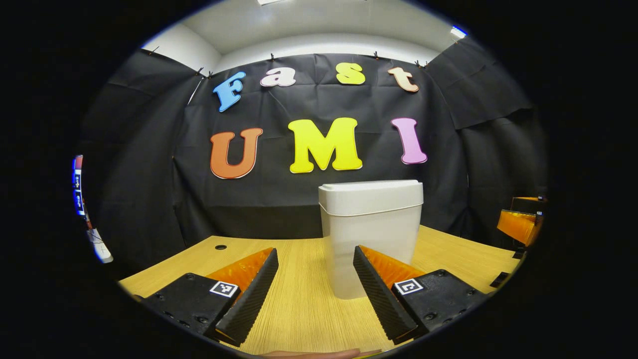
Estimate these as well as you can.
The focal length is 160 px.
Depth of the white bin near (x=370, y=234) from the viewer? No need to be exact. Write numbers in words.
Answer: twenty-three centimetres
What's the 3D distance the point at (x=278, y=106) to the wooden table near (x=299, y=304)? No need to be exact. Write numbers in words.
Answer: eighty-nine centimetres
Pick the farther one: the point at (x=358, y=171) or the wooden table near (x=299, y=304).
Answer: the point at (x=358, y=171)
How far are the white bin near (x=370, y=234) and the point at (x=219, y=152) from each other? No need to be exact. Write numbers in words.
Answer: seventy-seven centimetres
depth of the point at (x=441, y=129)
No need to be exact. Write numbers in words.
Answer: sixty-five centimetres
